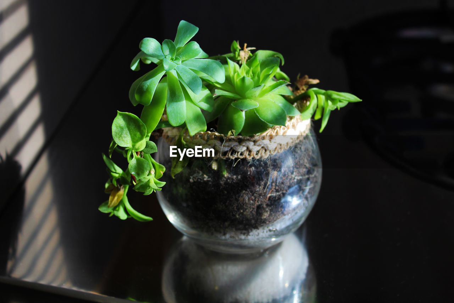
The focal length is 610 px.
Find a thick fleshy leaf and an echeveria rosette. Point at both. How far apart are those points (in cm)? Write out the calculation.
Thick fleshy leaf: at (175, 100), depth ≈ 42.3 cm
Echeveria rosette: at (176, 80), depth ≈ 42.9 cm
Offset in the image plane ≈ 1.5 cm
Depth offset = 42.9 - 42.3 = 0.6 cm
Distance = √(offset in the image plane² + depth offset²) = √(1.5² + 0.6²) = 1.6 cm
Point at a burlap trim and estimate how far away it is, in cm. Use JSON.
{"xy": [245, 142], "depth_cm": 45.7}
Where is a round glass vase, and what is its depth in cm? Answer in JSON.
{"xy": [242, 195], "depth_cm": 47.0}
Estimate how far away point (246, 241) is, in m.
0.495
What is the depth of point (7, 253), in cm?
56.5
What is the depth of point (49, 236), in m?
0.587
